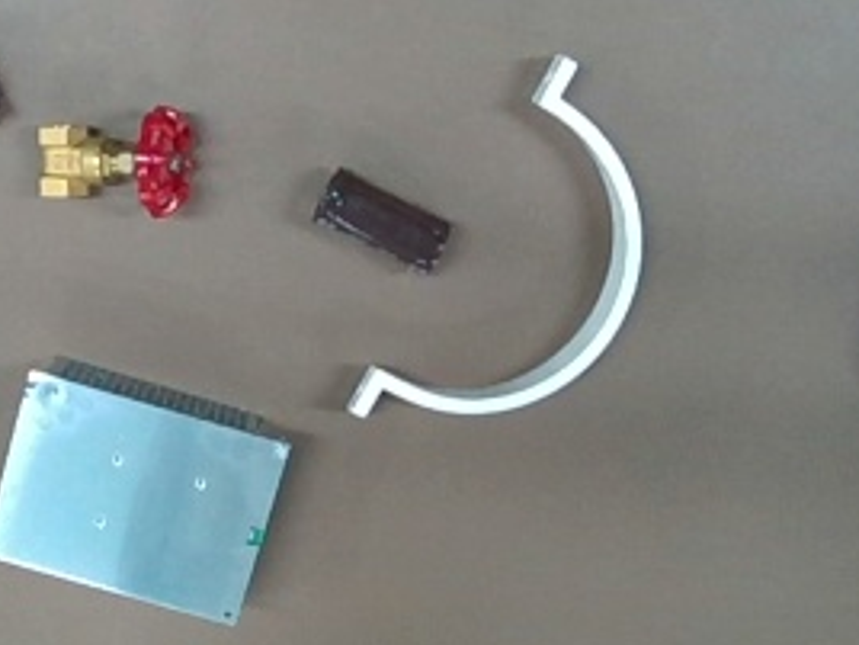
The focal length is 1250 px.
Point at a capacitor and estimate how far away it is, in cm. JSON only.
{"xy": [386, 219], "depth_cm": 59.4}
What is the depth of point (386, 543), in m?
0.644
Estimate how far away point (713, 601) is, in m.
0.644
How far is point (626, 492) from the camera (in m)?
0.635
